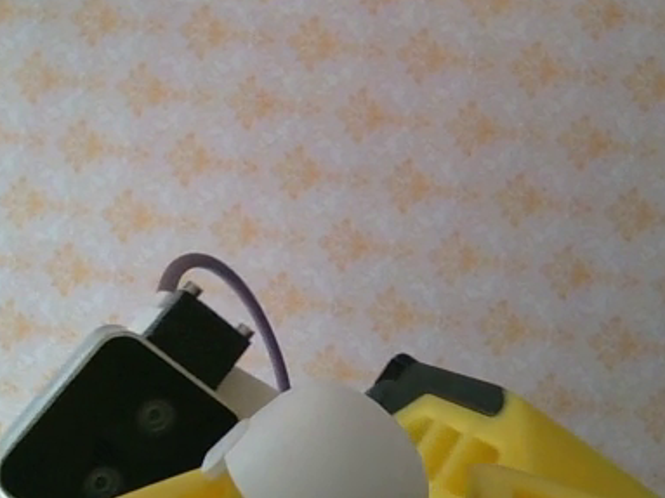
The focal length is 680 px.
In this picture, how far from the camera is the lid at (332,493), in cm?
Somewhere near 7.2 cm.

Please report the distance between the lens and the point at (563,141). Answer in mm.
About 726 mm from the camera.

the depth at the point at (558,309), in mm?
Somewhere near 732 mm.

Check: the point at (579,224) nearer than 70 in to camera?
Yep.

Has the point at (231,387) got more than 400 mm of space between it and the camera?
Nope.

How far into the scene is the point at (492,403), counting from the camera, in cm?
It's roughly 13.1 cm from the lens.

